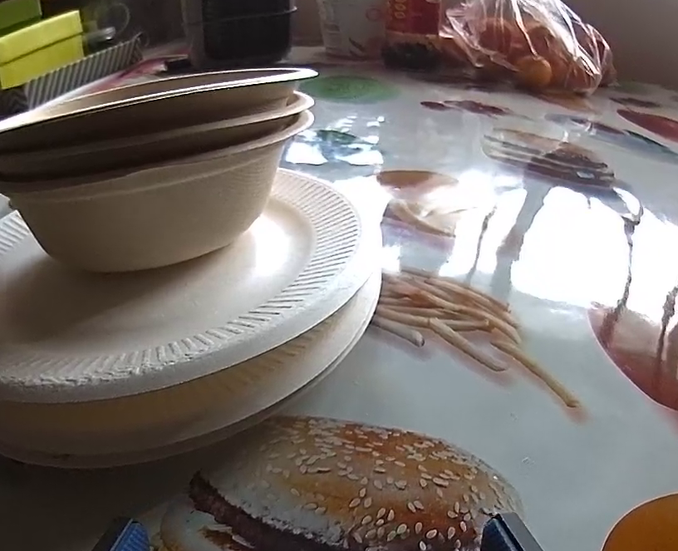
the spot at (198, 206) distance from viewpoint: 15cm
the spot at (127, 442) distance from viewpoint: 11cm
3D dist the spot at (198, 206) to the spot at (541, 12): 51cm
the spot at (541, 12) or the spot at (135, 494) farther away: The spot at (541, 12)
direct distance the spot at (508, 478)–the spot at (135, 494): 10cm
